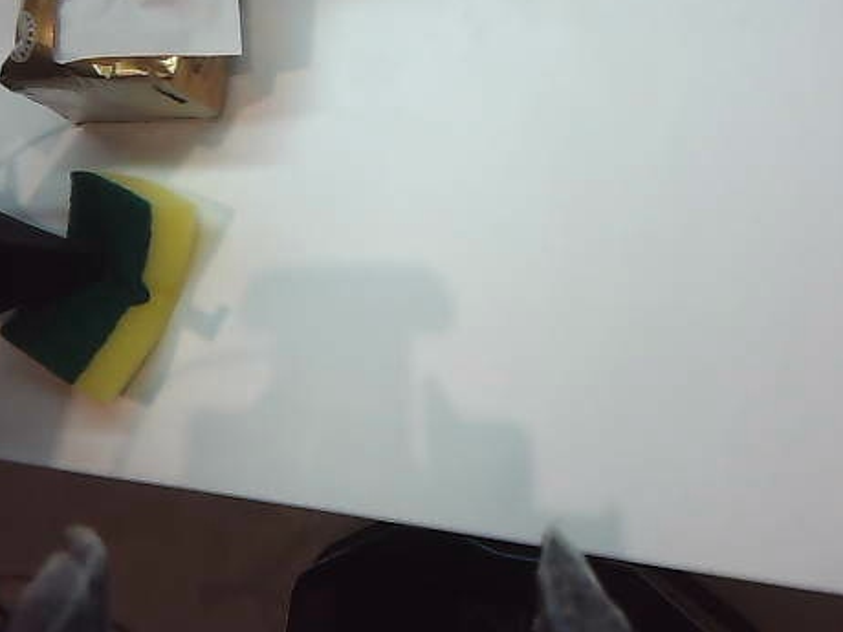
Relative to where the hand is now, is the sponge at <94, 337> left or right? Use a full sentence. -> Compared with the jaws, the sponge at <94, 337> is off to the left.
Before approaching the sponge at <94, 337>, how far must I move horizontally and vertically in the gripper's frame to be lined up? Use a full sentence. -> Aligning the claw with the sponge at <94, 337> in the end effector's frame takes 0.148 meters to the left and 0.181 meters down.
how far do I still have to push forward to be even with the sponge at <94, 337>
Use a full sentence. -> The sponge at <94, 337> lies ahead of the gripper tips, along the gripper axis, by 0.254 meters.
